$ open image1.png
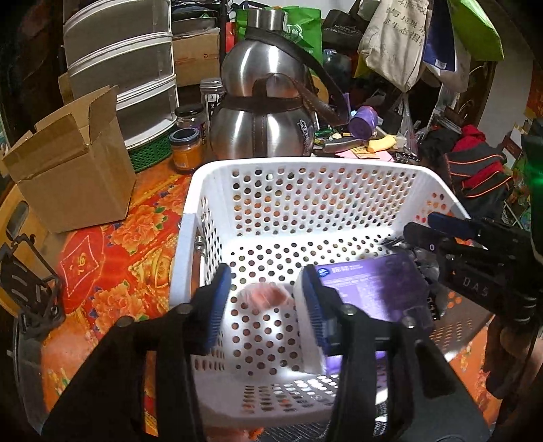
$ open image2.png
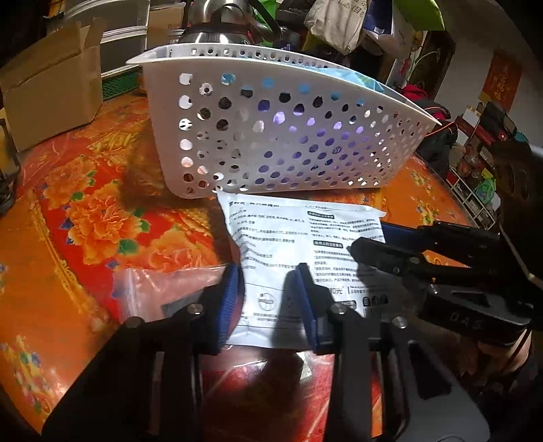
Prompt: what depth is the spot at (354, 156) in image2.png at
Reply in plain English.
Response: The distance between the lens and the spot at (354, 156) in image2.png is 170 mm.

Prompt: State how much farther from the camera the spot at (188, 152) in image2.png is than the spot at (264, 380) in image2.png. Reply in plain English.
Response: The extra depth of the spot at (188, 152) in image2.png over the spot at (264, 380) in image2.png is 30 mm.

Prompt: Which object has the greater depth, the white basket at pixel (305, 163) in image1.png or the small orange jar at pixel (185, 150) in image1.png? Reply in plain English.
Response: Of the white basket at pixel (305, 163) in image1.png and the small orange jar at pixel (185, 150) in image1.png, the one farther from the camera is the small orange jar.

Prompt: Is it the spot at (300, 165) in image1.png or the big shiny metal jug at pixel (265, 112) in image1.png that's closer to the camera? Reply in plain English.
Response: Of the spot at (300, 165) in image1.png and the big shiny metal jug at pixel (265, 112) in image1.png, the camera is closer to the spot at (300, 165) in image1.png.

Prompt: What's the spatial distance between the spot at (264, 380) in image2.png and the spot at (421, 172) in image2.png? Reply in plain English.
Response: The real-world distance between the spot at (264, 380) in image2.png and the spot at (421, 172) in image2.png is approximately 453 mm.

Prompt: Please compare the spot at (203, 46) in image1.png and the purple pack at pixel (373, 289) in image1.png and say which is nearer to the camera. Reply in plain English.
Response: Between the spot at (203, 46) in image1.png and the purple pack at pixel (373, 289) in image1.png, the one closer to the camera is the purple pack at pixel (373, 289) in image1.png.

